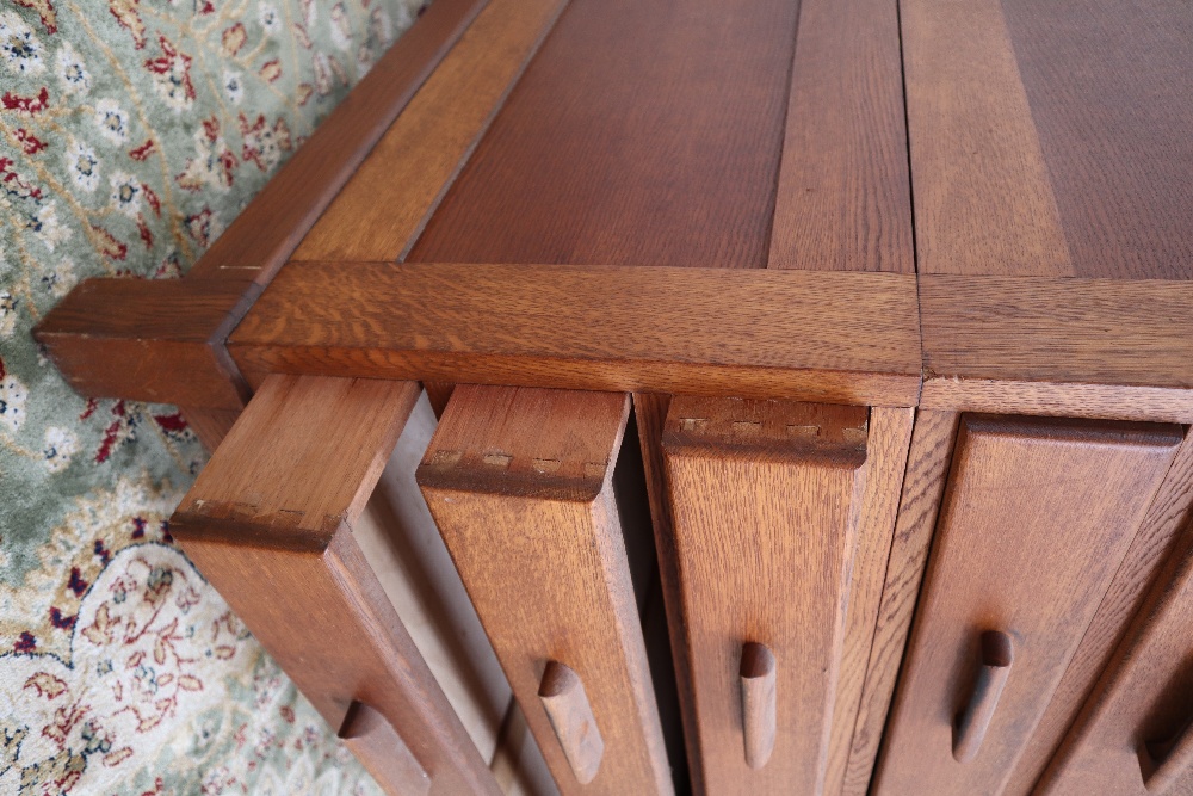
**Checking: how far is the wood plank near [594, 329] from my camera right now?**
63.6 centimeters.

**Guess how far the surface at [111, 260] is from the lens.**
75.8 centimeters.

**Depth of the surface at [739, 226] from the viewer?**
69.9 centimeters.

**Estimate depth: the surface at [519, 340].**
64.0 centimeters.

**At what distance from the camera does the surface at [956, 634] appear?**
72.5 centimeters.

